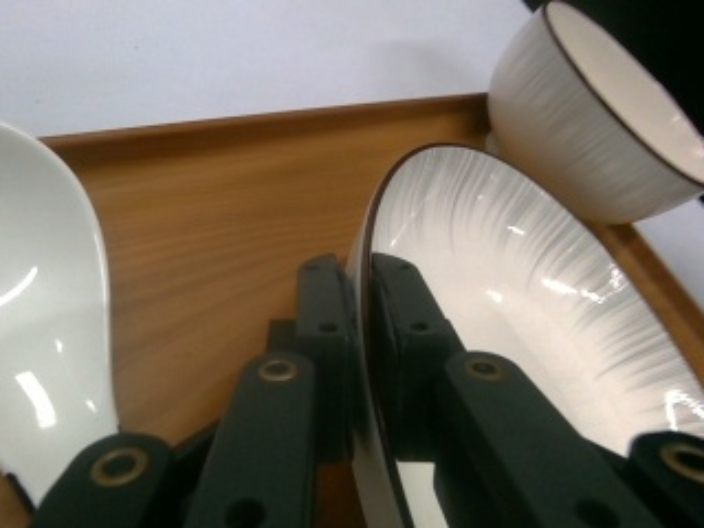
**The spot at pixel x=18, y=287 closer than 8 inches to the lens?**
yes

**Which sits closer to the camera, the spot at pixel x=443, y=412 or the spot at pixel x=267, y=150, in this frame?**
the spot at pixel x=443, y=412

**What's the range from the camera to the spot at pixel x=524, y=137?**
about 8.6 inches

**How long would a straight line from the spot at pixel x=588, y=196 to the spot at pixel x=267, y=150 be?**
about 5.5 inches

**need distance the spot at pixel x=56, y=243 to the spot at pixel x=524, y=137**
about 7.6 inches

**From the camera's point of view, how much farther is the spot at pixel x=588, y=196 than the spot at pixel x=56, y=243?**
about 4.8 inches

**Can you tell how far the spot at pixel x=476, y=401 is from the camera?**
about 2.5 inches

